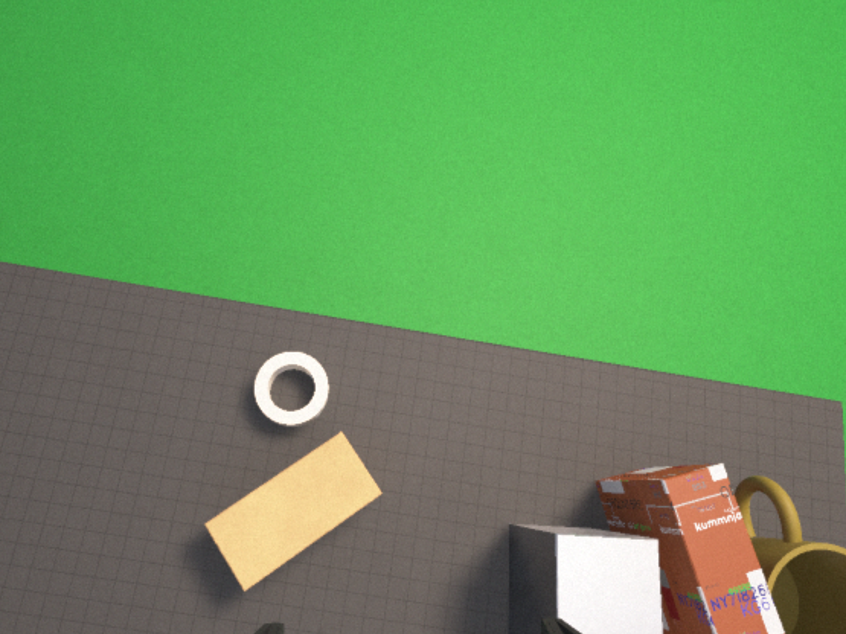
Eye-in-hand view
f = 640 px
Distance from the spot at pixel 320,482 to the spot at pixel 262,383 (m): 0.08 m
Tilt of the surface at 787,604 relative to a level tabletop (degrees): 0°
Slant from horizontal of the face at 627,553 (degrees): 0°
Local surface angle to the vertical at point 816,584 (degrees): 2°
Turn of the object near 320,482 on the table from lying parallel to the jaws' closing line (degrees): 34°
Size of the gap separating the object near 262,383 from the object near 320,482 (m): 0.02 m
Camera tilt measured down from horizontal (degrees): 73°
